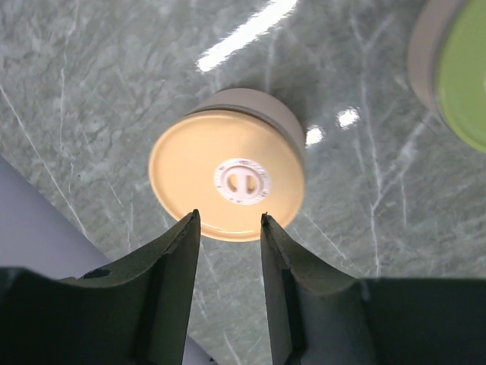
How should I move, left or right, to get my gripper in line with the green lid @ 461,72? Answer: Right
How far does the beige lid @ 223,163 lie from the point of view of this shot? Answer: Roughly 8.5 inches
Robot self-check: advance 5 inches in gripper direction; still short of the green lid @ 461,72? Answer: No
